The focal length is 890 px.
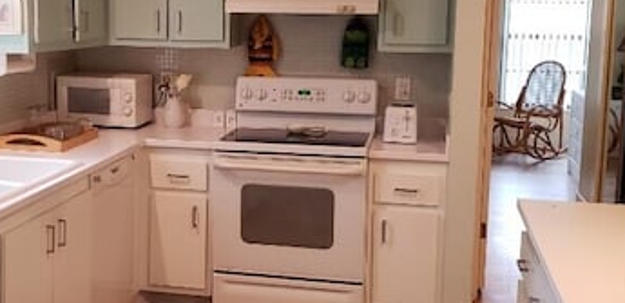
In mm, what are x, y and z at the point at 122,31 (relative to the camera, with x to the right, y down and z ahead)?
(-977, -615, 4513)

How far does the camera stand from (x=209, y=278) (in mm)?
4351

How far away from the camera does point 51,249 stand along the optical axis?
3.25m

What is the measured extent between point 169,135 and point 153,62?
2.04ft

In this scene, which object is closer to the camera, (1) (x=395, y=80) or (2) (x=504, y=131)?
(1) (x=395, y=80)

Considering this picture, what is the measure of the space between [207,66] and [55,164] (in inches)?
57.6

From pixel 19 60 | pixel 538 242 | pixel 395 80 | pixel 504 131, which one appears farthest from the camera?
pixel 504 131

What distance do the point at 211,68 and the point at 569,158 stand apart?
476 cm

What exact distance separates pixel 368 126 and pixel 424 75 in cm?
39

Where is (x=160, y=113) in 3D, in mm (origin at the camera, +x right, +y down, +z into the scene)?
(-817, -204, 4747)

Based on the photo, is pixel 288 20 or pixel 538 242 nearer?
pixel 538 242

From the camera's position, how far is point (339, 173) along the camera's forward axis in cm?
407

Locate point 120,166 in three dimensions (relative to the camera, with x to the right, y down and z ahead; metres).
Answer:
(-0.87, 0.07, 3.99)

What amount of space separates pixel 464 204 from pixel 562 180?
445 cm

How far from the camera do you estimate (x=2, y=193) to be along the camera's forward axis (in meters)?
2.97

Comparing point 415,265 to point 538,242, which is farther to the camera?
point 415,265

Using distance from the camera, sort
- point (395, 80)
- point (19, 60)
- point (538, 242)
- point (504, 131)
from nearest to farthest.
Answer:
point (538, 242)
point (19, 60)
point (395, 80)
point (504, 131)

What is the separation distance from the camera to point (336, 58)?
471cm

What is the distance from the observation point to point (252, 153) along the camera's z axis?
13.6 feet

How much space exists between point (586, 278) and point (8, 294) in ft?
5.89

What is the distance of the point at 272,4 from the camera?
4232mm

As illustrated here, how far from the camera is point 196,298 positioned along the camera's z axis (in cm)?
451

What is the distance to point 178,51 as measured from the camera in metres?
4.82
